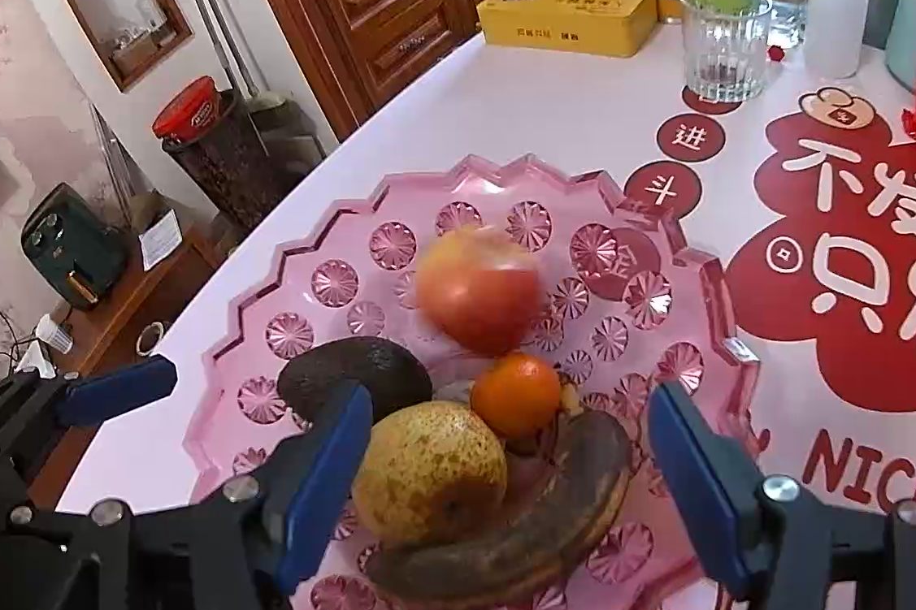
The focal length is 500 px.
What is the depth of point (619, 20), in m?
0.438
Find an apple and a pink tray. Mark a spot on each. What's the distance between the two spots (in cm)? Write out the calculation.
Apple: at (477, 283), depth ≈ 24.4 cm
Pink tray: at (640, 313), depth ≈ 24.2 cm
Difference in the image plane ≈ 8.2 cm
Depth difference = 24.4 - 24.2 = 0.2 cm
Distance = √(difference in the image plane² + depth difference²) = √(8.2² + 0.2²) = 8.2 cm
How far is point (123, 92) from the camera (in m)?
1.036
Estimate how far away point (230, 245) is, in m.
1.273
